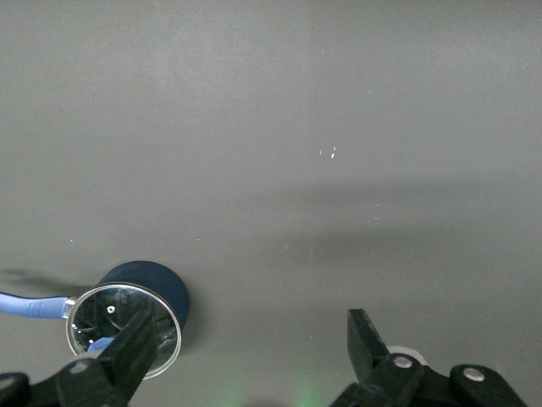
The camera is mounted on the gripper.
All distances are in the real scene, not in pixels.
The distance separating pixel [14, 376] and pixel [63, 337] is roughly 604 millimeters.
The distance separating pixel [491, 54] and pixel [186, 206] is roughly 503 millimeters.
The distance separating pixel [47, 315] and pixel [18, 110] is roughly 308 millimeters.
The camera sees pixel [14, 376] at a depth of 103 millimeters.
